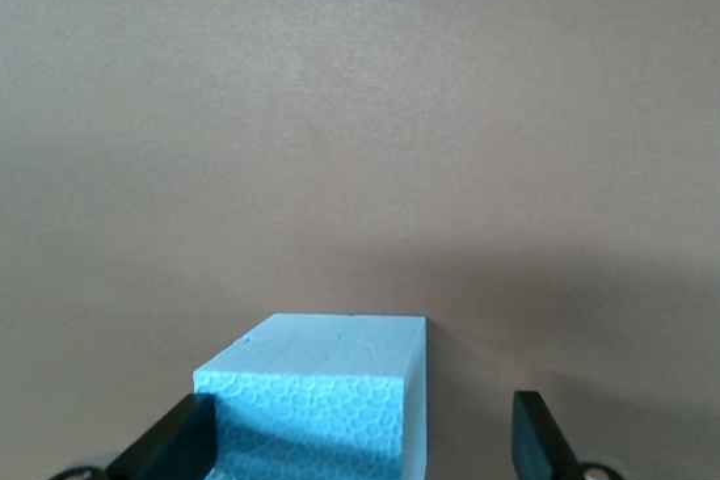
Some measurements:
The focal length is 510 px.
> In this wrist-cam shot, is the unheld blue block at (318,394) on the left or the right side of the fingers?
Left
